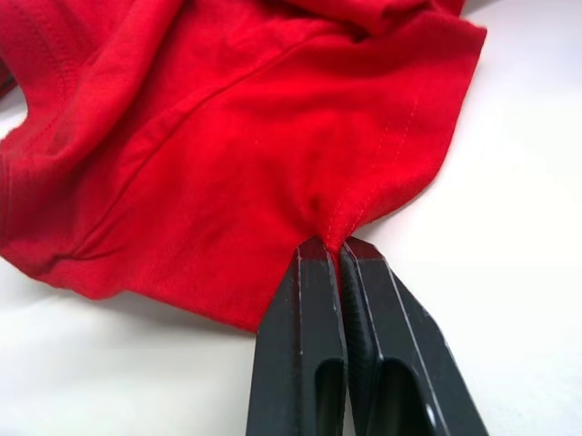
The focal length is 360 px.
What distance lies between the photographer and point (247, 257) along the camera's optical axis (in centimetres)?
10.4

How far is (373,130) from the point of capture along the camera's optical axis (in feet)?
0.372

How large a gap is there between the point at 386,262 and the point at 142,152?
0.090 metres

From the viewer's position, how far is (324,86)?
4.83 inches

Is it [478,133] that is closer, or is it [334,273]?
[334,273]

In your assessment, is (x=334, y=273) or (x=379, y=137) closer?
(x=334, y=273)

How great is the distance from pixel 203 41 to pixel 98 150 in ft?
0.195

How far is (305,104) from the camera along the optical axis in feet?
0.398

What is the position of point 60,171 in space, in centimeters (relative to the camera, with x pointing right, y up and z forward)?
(-7.2, 1.4, 11.0)

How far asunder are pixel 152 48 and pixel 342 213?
0.096 m

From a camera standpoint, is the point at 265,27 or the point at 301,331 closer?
the point at 301,331

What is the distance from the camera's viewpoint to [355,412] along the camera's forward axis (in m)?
0.067

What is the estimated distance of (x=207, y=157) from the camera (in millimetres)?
118

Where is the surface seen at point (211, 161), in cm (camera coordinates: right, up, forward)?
(-2.6, 1.8, 11.7)

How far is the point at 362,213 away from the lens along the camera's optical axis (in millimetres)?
94

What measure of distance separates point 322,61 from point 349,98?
0.018m

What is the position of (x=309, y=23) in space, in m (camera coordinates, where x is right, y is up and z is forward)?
(0.007, 0.072, 0.131)

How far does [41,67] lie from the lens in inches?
5.68

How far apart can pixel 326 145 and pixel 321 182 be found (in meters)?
0.014

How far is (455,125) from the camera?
0.366 ft

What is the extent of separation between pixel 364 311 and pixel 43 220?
106 millimetres
